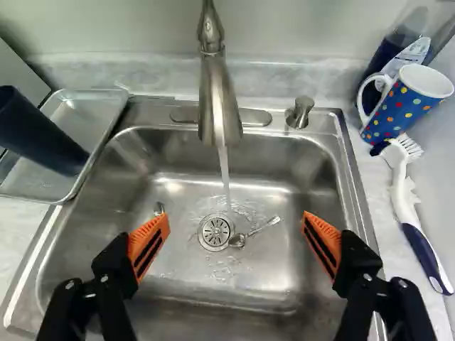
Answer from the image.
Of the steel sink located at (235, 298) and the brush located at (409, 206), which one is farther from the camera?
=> Probably the steel sink.
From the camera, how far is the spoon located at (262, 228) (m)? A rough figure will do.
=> Approximately 0.51 m.
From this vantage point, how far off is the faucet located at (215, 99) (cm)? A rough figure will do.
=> I'd say 18 cm.
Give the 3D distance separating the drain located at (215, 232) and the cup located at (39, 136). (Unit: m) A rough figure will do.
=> About 0.43 m, straight-line.
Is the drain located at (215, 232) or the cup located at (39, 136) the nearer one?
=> The cup is closer.
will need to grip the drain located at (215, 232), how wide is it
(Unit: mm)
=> Best guess: 98 mm.
